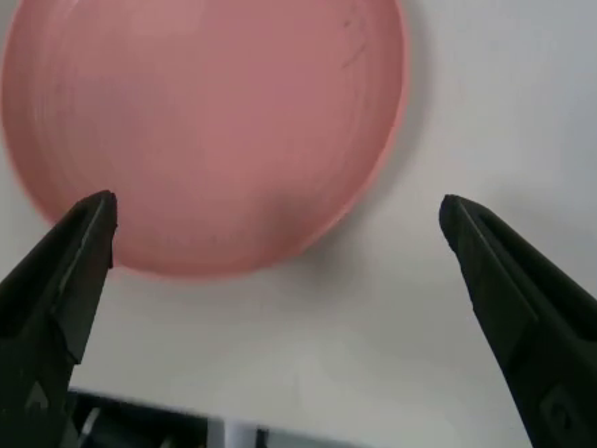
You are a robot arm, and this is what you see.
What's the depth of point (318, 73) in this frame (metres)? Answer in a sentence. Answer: The estimated depth of point (318, 73) from the camera is 0.196 m.
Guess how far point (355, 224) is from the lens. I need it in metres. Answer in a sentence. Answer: The estimated depth of point (355, 224) from the camera is 0.191 m.
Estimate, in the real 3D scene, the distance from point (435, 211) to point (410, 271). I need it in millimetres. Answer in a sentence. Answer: In the real scene, point (435, 211) and point (410, 271) are separated by 28 mm, point to point.
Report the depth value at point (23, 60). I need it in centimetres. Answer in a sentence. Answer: Point (23, 60) sits 18.3 cm from the camera.
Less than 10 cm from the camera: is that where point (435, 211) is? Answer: No
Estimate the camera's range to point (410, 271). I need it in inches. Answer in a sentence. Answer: The distance from the camera to point (410, 271) is 7.4 in.
